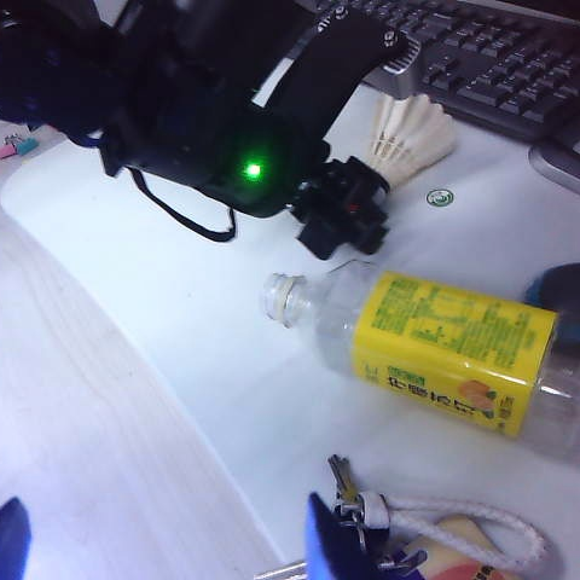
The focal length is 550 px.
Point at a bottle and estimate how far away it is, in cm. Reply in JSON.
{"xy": [482, 357], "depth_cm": 25.5}
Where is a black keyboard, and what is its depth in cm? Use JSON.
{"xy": [511, 73], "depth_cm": 43.5}
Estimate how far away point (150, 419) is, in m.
0.41
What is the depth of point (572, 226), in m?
0.36
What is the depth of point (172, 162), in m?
0.26
